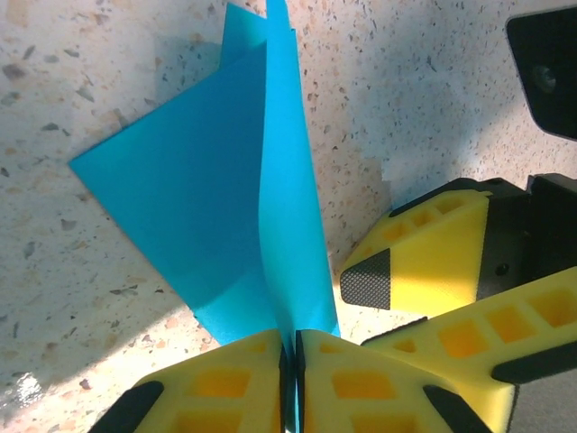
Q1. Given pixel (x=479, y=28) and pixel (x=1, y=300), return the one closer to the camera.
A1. Pixel (x=1, y=300) is closer.

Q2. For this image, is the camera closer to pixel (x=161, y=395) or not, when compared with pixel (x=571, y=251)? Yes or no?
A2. Yes.

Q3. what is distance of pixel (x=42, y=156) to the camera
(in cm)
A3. 7 centimeters from the camera.

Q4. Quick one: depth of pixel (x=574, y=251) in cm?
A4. 12 centimeters.

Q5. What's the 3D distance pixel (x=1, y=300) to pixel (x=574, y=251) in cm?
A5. About 17 centimeters.

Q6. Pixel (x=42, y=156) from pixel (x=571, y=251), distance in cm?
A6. About 16 centimeters.

